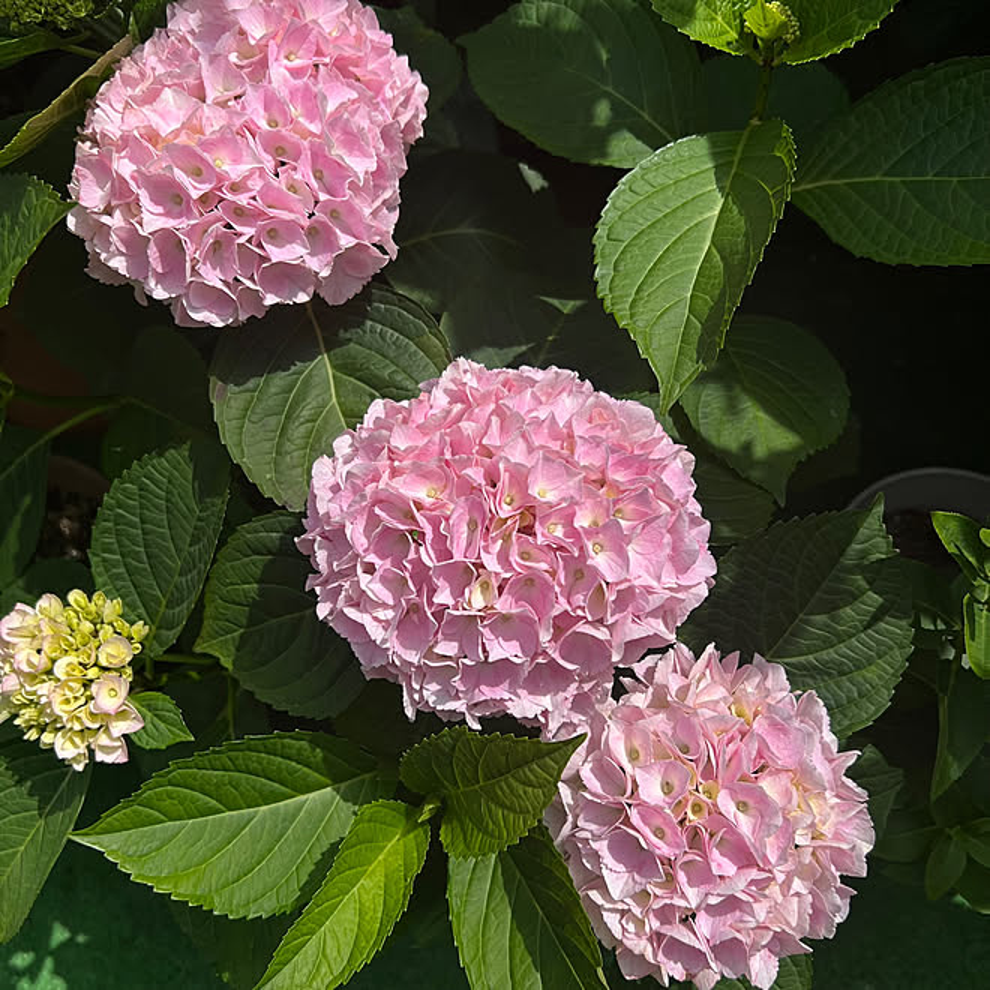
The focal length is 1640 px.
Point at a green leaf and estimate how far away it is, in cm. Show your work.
Location: (242, 819)
Edges: (110, 858), (389, 777)
Size in the image = sqrt((389 - 110)^2 + (858 - 777)^2) = 291 px
Actual size ≈ 11.5 cm
Distance from the camera = focal length * actual size / size in the image = 1640 * 11.5 / 291 = 64.8 cm
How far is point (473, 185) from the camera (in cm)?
77.9
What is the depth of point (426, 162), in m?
0.785
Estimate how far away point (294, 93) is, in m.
0.653
